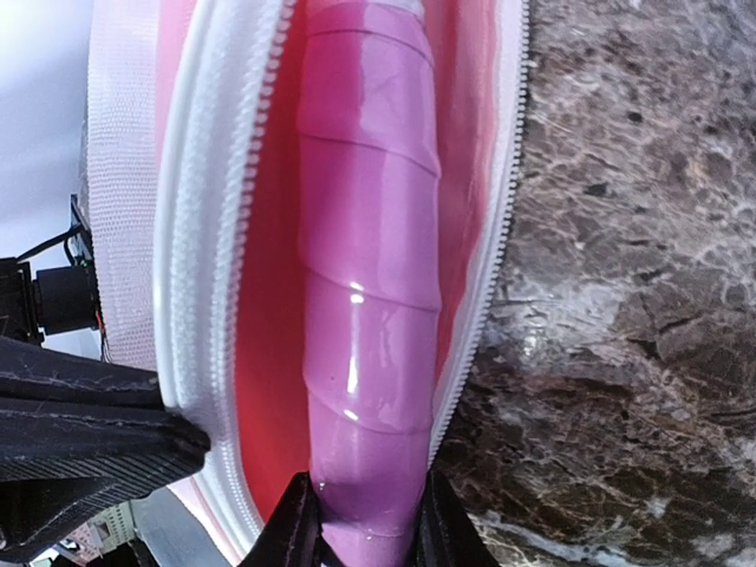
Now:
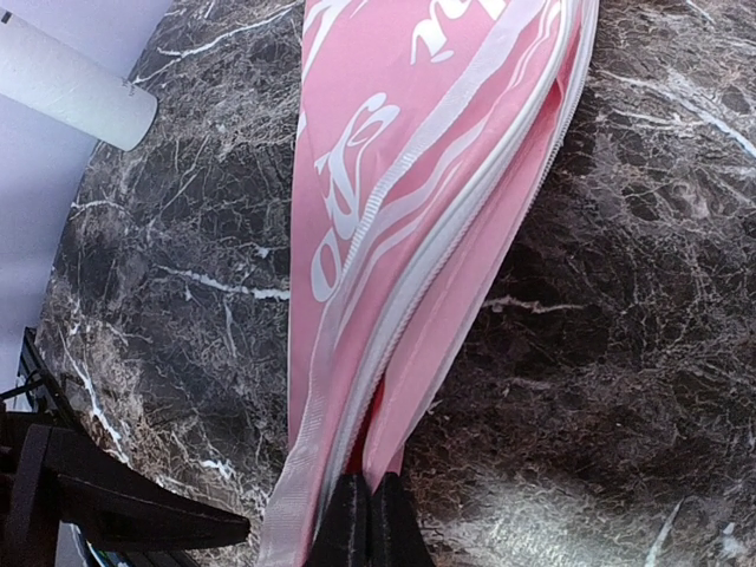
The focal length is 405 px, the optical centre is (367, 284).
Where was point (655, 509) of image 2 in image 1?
out of view
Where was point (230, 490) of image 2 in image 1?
hidden
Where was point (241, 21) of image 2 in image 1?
out of view
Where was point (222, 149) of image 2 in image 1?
out of view
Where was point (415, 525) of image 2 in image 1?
on the gripper
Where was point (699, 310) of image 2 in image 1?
out of view
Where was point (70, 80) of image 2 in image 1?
out of view
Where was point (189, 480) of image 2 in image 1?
hidden
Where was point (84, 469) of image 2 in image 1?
on the gripper
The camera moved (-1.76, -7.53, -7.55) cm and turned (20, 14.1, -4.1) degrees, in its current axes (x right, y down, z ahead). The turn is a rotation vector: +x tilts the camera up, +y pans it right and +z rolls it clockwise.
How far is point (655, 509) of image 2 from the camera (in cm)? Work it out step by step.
Same point in image 1: out of view, so can't triangulate
Depth ≈ 11.9 cm
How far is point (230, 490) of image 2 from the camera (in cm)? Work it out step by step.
Same point in image 1: hidden, so can't triangulate
Depth ≈ 21.4 cm
